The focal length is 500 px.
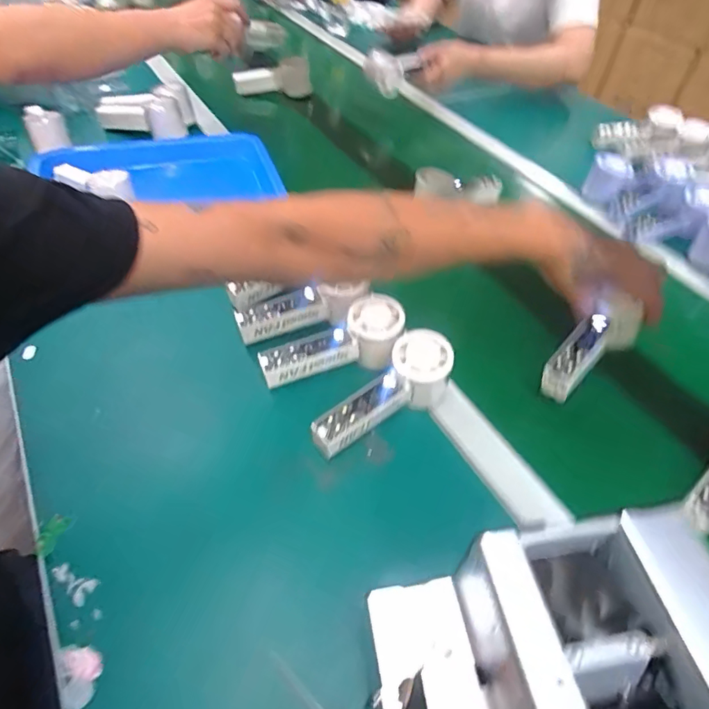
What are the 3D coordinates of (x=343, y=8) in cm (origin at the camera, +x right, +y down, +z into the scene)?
(-3.3, -98.0, 141.8)

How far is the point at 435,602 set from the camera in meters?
0.299

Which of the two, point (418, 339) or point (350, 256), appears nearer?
point (350, 256)

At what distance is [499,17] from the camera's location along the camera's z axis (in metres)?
1.333

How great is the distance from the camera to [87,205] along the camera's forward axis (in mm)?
303

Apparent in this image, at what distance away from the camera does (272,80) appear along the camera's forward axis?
1.039m

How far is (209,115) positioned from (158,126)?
16.5 centimetres

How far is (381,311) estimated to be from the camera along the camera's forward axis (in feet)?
1.654

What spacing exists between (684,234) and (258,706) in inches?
31.33

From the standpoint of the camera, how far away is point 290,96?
105.7 cm

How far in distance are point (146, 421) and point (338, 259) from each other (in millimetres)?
338

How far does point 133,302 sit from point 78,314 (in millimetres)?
62

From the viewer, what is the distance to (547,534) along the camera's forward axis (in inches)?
10.66

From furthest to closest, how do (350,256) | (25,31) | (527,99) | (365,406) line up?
(527,99) → (25,31) → (365,406) → (350,256)

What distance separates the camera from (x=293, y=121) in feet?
3.531

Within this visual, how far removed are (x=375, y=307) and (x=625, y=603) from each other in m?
0.318

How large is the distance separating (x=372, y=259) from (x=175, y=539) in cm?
37.9

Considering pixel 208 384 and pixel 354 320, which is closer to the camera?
pixel 354 320

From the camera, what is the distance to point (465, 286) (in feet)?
2.093

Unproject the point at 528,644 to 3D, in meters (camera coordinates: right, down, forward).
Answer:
(0.082, 0.137, 0.237)

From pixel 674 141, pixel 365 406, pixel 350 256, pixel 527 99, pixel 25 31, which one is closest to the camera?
pixel 350 256

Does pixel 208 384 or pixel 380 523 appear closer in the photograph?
pixel 380 523

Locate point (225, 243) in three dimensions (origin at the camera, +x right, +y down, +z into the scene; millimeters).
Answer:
(-91, -78, 351)
